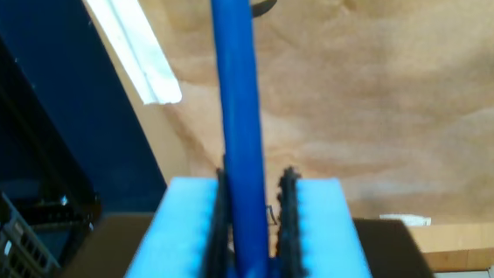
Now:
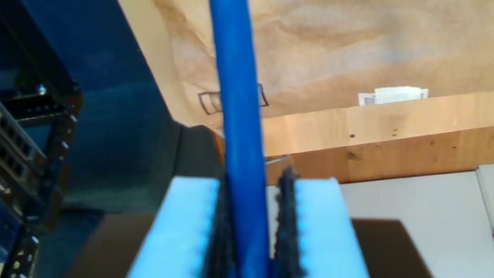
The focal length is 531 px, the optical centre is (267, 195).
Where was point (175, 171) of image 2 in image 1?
hidden
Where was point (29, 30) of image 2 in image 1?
[57, 147]
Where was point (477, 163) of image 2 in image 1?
[490, 264]
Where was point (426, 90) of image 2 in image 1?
[429, 219]
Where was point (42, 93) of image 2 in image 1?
[64, 203]
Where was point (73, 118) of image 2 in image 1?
[90, 226]
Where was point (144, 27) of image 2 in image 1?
[165, 152]
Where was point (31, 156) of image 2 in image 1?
[47, 269]
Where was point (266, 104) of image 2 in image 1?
[275, 224]
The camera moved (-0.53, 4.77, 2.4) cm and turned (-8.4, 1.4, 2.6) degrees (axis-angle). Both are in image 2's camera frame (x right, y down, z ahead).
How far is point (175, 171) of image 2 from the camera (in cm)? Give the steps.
Match in image 1: hidden, so can't triangulate
Depth by eye: about 144.6 cm
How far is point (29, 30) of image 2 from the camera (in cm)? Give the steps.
Match in image 1: (57, 147)
Lens distortion: small
With the camera's turn undone = (57, 147) rotated by (8.4, -1.4, -2.6) degrees = (33, 76)
Shift in y = 76 - 30 = 46 px
Pixels from centre = 76 - 195 = -119 px
Depth = (focal length * move down - pixels from centre * move ahead) / shift = (531 * 4.77 - (-119) * 2.4) / 46 = (2532.87 - (-285.6)) / 46 = 2818.47 / 46 = 61.3 cm
